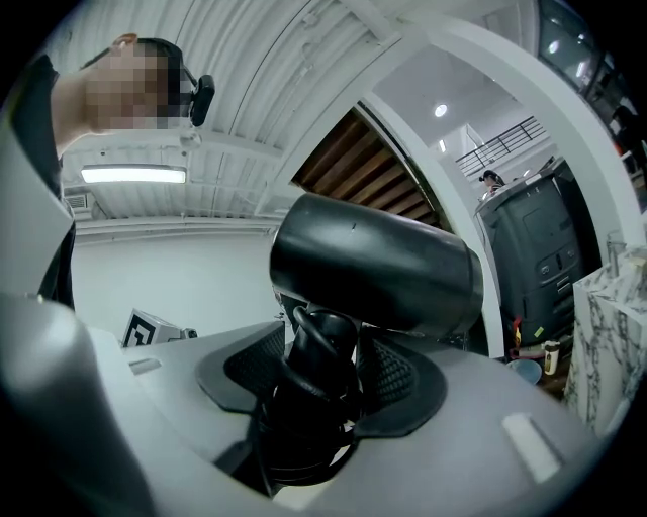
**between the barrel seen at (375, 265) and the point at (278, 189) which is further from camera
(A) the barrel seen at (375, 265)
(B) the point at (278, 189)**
B

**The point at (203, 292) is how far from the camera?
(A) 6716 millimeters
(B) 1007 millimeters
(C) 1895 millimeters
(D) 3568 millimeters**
C

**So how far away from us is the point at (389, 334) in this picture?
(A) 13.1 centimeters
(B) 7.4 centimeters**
B

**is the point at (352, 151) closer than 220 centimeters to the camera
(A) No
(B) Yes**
B

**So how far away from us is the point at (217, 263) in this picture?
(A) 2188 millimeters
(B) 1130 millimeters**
A

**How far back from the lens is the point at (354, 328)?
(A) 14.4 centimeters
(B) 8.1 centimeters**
B

